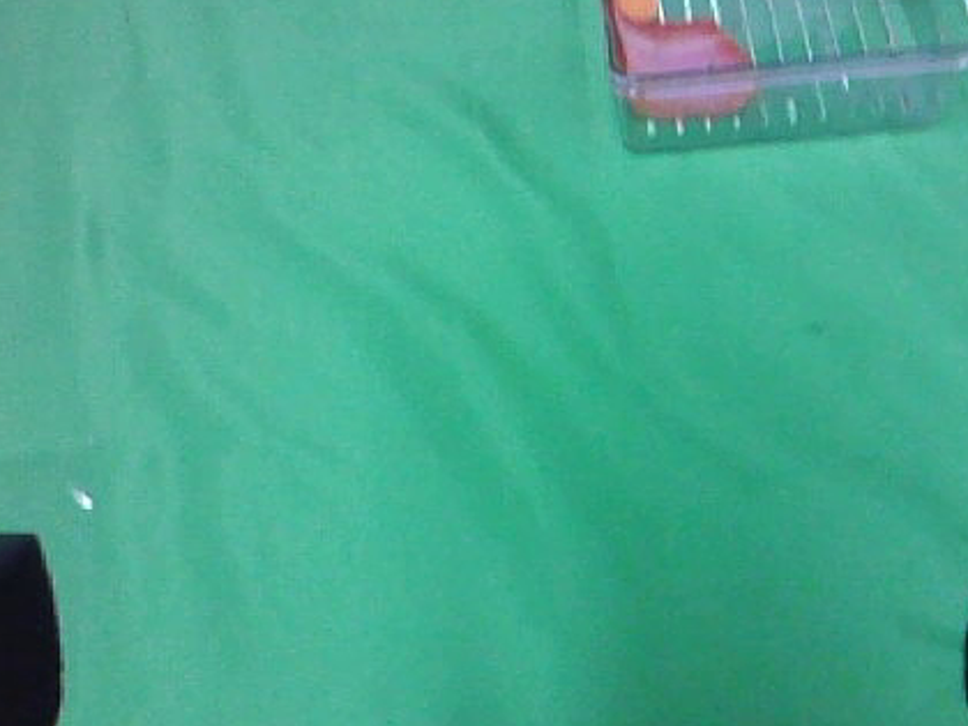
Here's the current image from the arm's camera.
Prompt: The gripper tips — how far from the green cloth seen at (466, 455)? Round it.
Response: 0.26 m.

